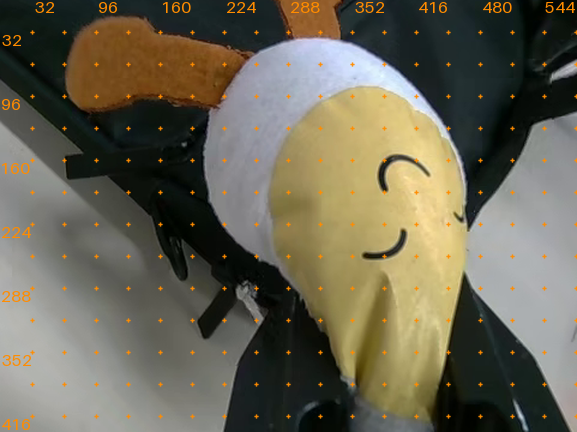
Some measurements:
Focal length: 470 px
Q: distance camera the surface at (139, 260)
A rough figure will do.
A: The surface at (139, 260) sits 6 inches from the camera.
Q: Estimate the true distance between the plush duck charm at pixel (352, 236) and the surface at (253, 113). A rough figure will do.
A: The estimated distance from the surface at (253, 113) to the plush duck charm at pixel (352, 236) is 1 inch.
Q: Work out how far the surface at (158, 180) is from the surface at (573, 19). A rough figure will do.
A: In the real scene, the surface at (158, 180) and the surface at (573, 19) are separated by 9 inches, point to point.
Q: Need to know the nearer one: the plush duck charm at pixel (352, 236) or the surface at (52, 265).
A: Of the plush duck charm at pixel (352, 236) and the surface at (52, 265), the shallower in depth is the plush duck charm at pixel (352, 236).
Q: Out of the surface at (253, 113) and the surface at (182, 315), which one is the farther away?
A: Of the surface at (253, 113) and the surface at (182, 315), the one sitting further away is the surface at (182, 315).
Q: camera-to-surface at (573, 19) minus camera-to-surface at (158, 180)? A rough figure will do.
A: The surface at (573, 19) is farther from the camera than the surface at (158, 180) by 3 inches.
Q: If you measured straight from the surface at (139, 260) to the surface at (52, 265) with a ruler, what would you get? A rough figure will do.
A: The distance separating the surface at (139, 260) and the surface at (52, 265) is roughly 1 inch.
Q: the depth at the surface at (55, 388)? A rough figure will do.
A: From the viewpoint of this photo, the surface at (55, 388) is 5 inches away.
